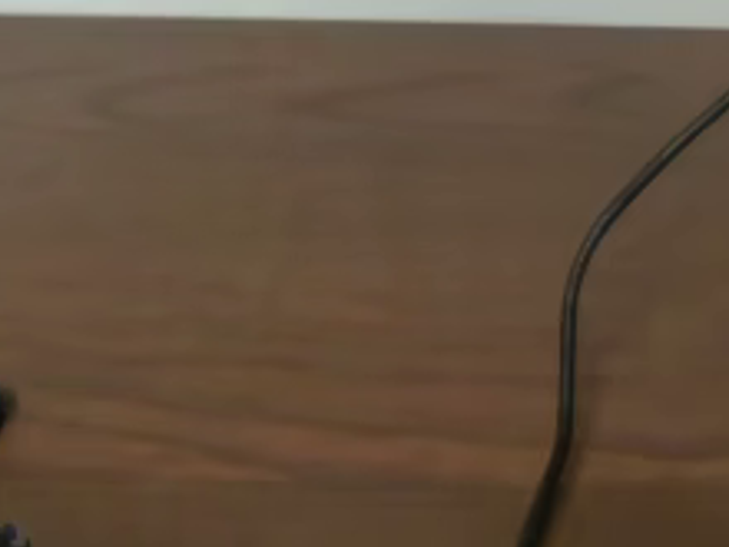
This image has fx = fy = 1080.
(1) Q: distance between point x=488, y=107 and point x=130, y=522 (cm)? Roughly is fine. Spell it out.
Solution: Twenty-seven centimetres.
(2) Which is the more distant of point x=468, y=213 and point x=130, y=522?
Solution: Point x=468, y=213.
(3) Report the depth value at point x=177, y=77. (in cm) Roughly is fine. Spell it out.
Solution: Fifty-six centimetres.
